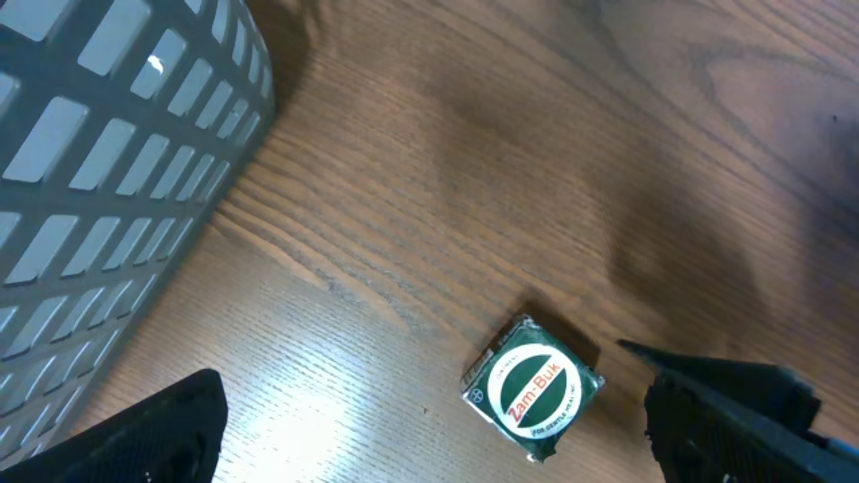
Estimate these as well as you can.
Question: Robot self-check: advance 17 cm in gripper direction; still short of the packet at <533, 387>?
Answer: Nope.

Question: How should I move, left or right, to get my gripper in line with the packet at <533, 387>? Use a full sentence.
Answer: To line up with the packet at <533, 387>, the gripper must shift right.

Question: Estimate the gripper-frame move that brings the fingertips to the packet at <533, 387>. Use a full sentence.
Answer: In the end effector's own frame, reaching the packet at <533, 387> takes a move of 6.1 cm right, 12.1 cm down and 12.6 cm forward.

